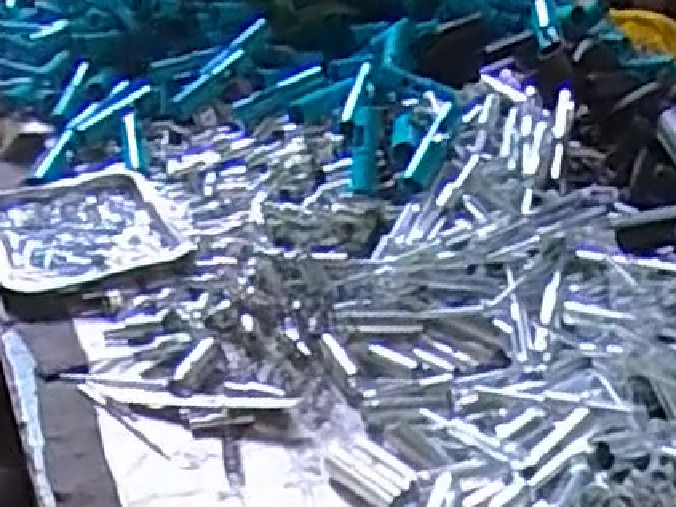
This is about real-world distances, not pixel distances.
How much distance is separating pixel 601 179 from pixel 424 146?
201mm

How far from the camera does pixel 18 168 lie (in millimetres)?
1259

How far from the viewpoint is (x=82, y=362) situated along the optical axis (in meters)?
0.845

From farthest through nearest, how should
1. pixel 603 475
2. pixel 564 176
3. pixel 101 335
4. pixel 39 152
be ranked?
pixel 39 152 > pixel 564 176 > pixel 101 335 > pixel 603 475

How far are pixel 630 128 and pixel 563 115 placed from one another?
119mm

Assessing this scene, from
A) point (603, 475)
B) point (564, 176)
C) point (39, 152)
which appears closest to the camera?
point (603, 475)

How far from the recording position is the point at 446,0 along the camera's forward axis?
1.301 metres

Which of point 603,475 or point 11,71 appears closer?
point 603,475

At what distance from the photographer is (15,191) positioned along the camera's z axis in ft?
3.719

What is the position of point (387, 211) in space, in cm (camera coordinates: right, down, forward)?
(5.3, -4.5, 106.0)

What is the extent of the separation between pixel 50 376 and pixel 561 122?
23.22 inches

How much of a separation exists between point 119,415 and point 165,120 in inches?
23.91

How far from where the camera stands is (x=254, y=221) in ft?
3.467

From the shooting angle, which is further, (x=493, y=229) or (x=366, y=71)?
(x=366, y=71)

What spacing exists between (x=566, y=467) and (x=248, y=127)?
0.705 metres

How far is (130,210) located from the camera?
3.639 feet

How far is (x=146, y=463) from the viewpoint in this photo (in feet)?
2.388

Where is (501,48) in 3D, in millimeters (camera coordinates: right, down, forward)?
(203, -255, 1228)

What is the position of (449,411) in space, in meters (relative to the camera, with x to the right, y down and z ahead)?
(0.089, 0.126, 0.789)

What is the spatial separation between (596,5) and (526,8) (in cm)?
9.2

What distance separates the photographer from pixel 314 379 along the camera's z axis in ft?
2.750

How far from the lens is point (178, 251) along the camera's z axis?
1003mm

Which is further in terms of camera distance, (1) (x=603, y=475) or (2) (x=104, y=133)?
(2) (x=104, y=133)
